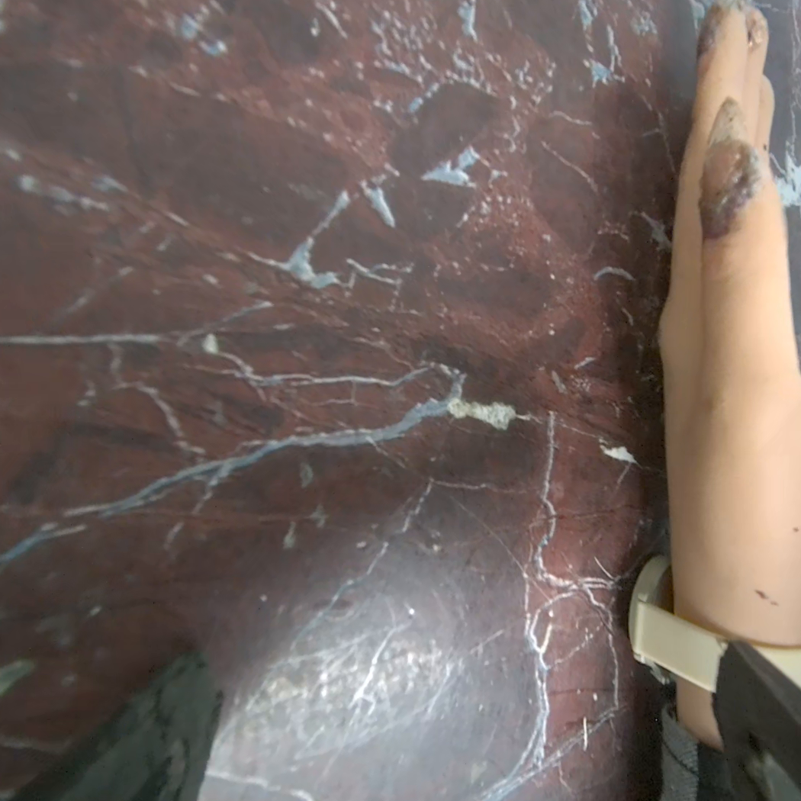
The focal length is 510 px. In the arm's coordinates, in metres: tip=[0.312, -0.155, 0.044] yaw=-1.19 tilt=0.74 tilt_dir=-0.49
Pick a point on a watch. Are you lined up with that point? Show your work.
Watch: at (677, 644)
Going straight down, the gripper lands at: (391, 606)
Gap right in the picture ≈ 0.076 m
Gap up in the picture ≈ -0.021 m
Picture right, in the arm's axes = (cos(yaw), sin(yaw)) = (cos(-1.19), sin(-1.19)) = (0.372, -0.928)
Picture up, in the arm's axes = (-sin(yaw), cos(yaw)) = (0.928, 0.372)
Move = gap right * picture right + gap up * picture up = 0.076 * (0.372, -0.928) + (-0.021) * (0.928, 0.372) = (0.009, -0.078) m
New position = tip + move = (0.312, -0.155) + (0.009, -0.078) = (0.321, -0.233) m
Distance to move = sqrt(0.009^2 + (-0.078)^2) = 0.079 m
Lined up (within 0.02 m)? 0.079 >= 0.02, so no
